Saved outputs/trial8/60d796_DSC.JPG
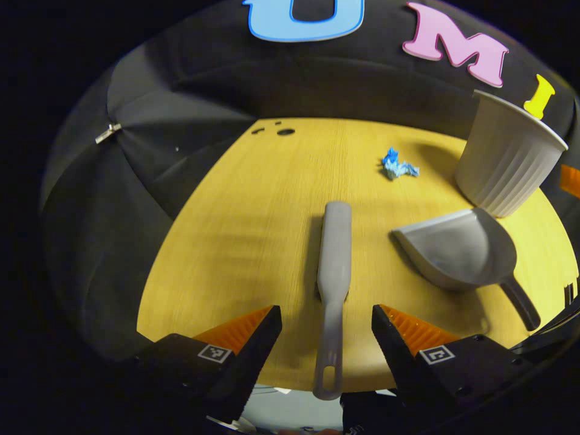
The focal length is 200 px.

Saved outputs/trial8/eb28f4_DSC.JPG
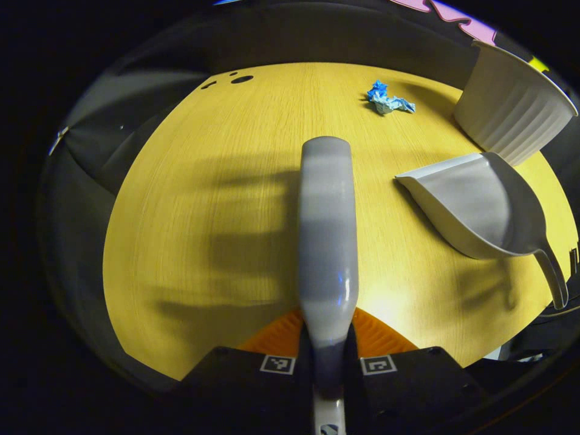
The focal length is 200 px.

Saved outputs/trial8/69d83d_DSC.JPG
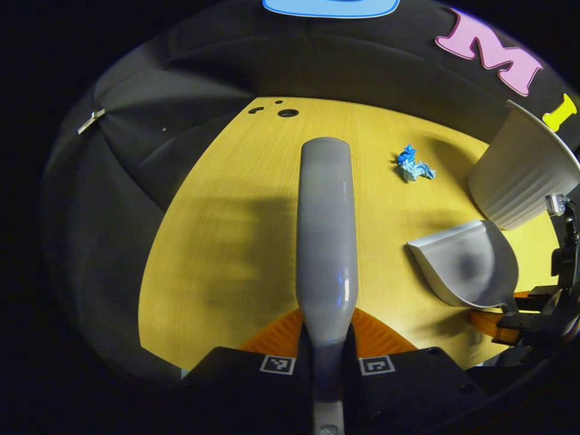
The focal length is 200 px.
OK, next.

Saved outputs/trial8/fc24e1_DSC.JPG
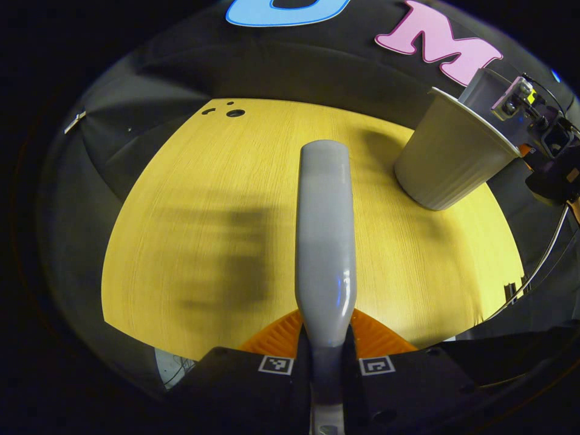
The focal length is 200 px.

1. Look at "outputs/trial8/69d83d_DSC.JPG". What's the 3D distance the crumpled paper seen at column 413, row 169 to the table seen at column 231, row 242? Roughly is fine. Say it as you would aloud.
thirteen inches
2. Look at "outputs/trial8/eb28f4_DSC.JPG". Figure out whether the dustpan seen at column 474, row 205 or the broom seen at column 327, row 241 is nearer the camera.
the broom
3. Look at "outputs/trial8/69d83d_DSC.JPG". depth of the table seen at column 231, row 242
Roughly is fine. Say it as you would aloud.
ten inches
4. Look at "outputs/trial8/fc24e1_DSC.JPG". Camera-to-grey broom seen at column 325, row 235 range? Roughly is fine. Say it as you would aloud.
four inches
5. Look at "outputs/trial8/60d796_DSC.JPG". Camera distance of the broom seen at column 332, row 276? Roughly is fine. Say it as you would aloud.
seven inches
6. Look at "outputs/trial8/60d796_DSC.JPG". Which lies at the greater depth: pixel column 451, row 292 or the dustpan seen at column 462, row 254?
the dustpan seen at column 462, row 254
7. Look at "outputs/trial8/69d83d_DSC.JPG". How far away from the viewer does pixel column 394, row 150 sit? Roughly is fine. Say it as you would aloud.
fourteen inches
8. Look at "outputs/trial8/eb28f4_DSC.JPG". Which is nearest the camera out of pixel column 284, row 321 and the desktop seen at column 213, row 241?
pixel column 284, row 321
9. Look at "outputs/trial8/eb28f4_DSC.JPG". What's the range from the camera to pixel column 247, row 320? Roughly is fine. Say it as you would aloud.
five inches
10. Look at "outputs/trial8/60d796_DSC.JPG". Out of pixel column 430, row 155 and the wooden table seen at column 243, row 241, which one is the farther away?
pixel column 430, row 155
